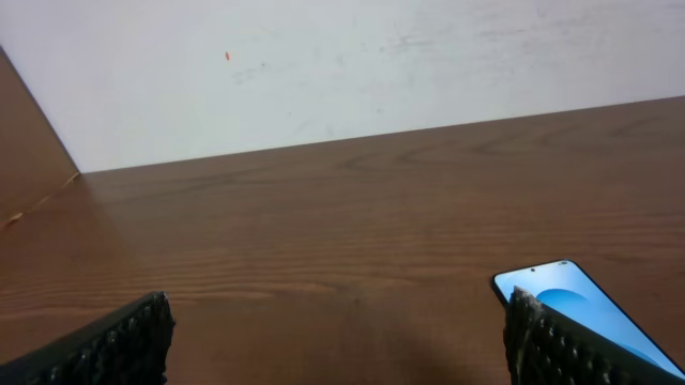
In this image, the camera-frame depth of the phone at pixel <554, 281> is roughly 28.0 cm.
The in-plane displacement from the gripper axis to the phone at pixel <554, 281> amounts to 17.1 cm right and 11.6 cm down.
